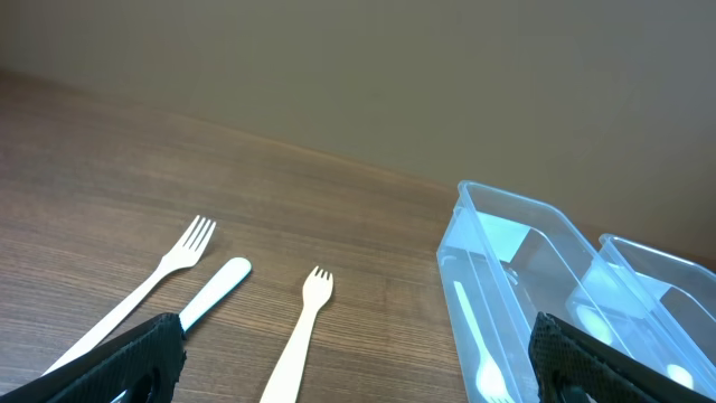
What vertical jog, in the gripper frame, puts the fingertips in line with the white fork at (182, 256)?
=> down 11.7 centimetres
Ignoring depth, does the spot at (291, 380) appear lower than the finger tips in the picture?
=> yes
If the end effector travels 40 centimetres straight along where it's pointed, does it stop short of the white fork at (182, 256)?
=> no
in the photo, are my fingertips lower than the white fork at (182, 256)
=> yes
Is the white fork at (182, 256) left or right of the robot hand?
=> left
